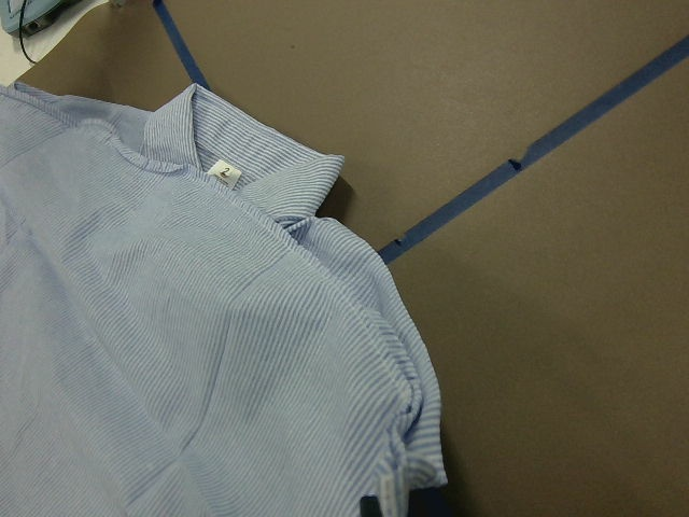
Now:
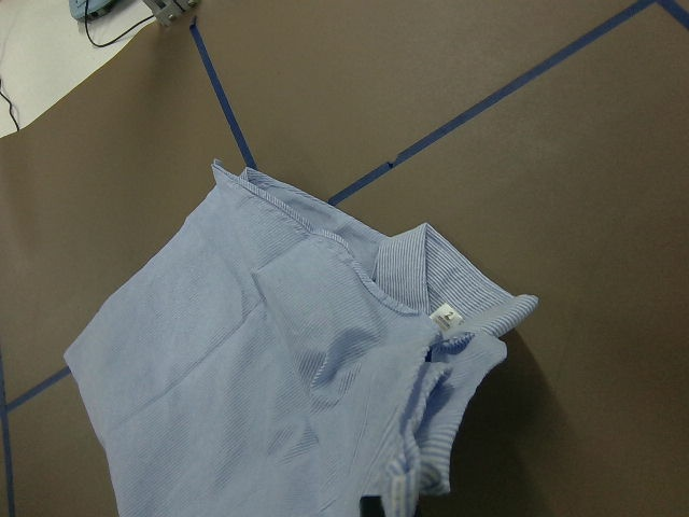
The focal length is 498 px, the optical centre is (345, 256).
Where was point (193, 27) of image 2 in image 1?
[157, 2]
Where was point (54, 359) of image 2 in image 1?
out of view
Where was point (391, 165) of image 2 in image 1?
[515, 166]
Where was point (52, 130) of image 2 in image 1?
out of view
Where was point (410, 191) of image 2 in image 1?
[565, 208]
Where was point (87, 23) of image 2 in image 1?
[23, 38]
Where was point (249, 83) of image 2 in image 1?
[246, 66]
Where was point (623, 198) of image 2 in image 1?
out of view
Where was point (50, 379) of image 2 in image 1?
out of view
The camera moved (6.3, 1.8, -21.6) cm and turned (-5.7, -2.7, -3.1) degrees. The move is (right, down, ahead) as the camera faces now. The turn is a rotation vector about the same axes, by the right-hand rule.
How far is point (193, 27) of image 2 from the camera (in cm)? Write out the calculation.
In image 1: (157, 2)
Lens distortion: small
Corrected for the turn = (157, 2) rotated by (5.7, 2.7, 3.1) degrees = (189, -69)
Shift in y = -69 - 27 = -96 px
Pixels from centre = -69 - 256 = -325 px
Depth = (focal length * move down - pixels from centre * move ahead) / shift = (498 * 1.8 - (-325) * (-21.6)) / (-96) = (896.4 - 7020) / (-96) = -6123.6 / (-96) = 63.8 cm
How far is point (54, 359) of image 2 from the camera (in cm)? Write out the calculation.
In image 1: out of view, so can't triangulate
Estimated depth ≈ 56.7 cm
